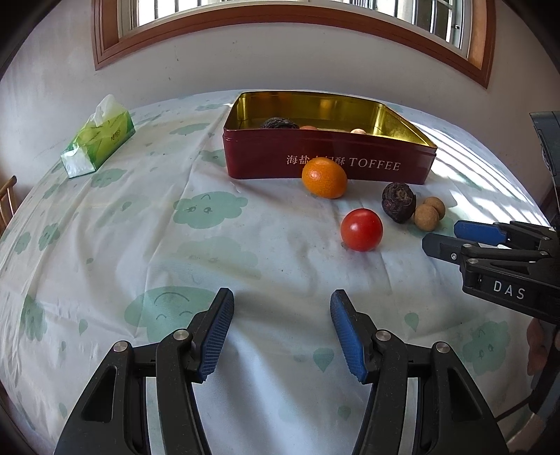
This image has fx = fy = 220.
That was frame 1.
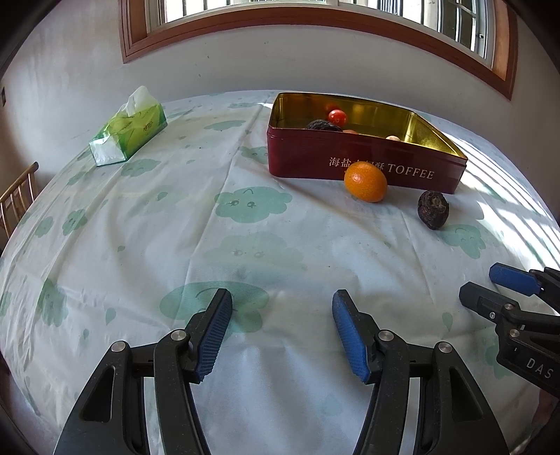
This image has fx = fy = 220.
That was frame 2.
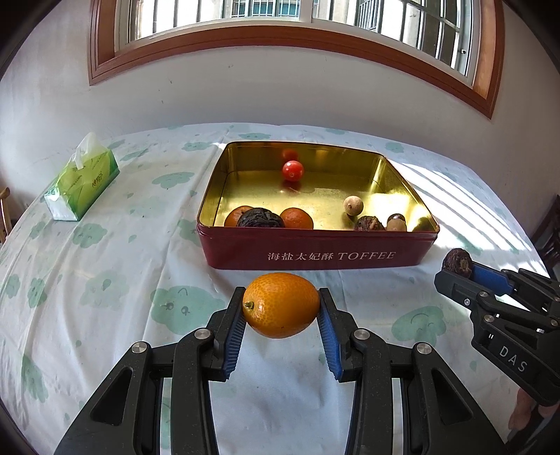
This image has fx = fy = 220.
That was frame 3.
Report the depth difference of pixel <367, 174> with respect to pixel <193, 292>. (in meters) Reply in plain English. Pixel <367, 174> is 0.148 m farther back.
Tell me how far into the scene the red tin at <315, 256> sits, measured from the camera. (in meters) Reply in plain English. Roughly 0.183 m from the viewpoint.
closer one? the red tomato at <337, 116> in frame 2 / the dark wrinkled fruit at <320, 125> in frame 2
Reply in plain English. It's the dark wrinkled fruit.
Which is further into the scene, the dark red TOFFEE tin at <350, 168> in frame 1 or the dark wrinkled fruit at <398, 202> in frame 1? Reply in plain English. The dark red TOFFEE tin is further away.
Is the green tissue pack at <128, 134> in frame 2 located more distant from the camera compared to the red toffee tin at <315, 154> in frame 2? Yep
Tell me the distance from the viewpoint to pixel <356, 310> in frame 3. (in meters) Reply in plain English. 0.169 m.
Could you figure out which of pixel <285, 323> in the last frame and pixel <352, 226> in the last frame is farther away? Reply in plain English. It would be pixel <352, 226> in the last frame.
